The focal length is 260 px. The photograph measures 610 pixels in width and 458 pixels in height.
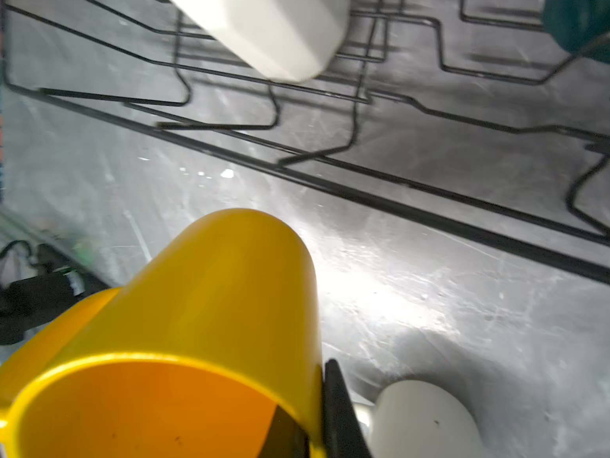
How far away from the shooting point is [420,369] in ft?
0.725

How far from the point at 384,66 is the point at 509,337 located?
0.686 ft

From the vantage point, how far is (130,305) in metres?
0.074

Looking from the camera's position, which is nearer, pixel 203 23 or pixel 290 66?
pixel 203 23

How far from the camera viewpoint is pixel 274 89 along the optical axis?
23.8 cm

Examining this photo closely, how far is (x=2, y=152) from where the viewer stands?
0.465 m

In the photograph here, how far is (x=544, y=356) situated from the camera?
0.183m

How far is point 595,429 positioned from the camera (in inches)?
6.99

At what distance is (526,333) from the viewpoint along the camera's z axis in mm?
185

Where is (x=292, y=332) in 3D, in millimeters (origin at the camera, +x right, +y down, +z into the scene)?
(-3, 28, 78)

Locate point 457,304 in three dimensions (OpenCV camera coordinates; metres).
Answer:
(0.117, 0.054, 0.201)

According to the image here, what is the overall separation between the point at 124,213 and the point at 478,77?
0.404m

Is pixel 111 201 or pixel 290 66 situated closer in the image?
pixel 290 66

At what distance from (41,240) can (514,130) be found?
2.084 feet

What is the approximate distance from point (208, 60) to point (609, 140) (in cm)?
31.8

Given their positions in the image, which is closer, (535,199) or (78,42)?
(535,199)

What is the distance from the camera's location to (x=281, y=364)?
68 mm

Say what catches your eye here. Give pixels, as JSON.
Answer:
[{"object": "yellow mug", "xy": [203, 314]}, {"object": "black wire dish rack", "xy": [366, 194]}]
